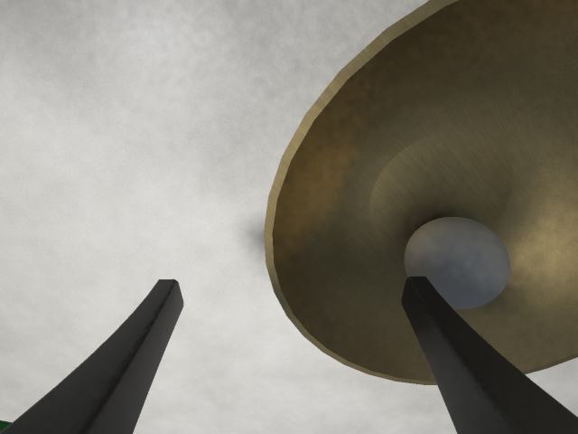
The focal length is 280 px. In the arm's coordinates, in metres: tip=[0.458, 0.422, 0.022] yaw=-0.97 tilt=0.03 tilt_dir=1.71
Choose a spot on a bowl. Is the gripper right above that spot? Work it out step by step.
Bowl: at (424, 156)
Going straight down, the gripper lands at: (292, 264)
Gap right in the picture ≈ 0.058 m
Gap up in the picture ≈ 0.037 m
Picture right, in the arm's axes = (cos(yaw), sin(yaw)) = (cos(-0.97), sin(-0.97)) = (0.565, -0.825)
Picture up, in the arm's axes = (-sin(yaw), cos(yaw)) = (0.825, 0.565)
Move = gap right × picture right + gap up × picture up = 0.058 × (0.565, -0.825) + 0.037 × (0.825, 0.565) = (0.063, -0.027) m
Target = tip + move = (0.458, 0.422) + (0.063, -0.027) = (0.521, 0.395) m
Distance to move = √(0.063² + (-0.027)²) = 0.069 m
Lined up (within 0.02 m)? 0.069 ≥ 0.02, so no
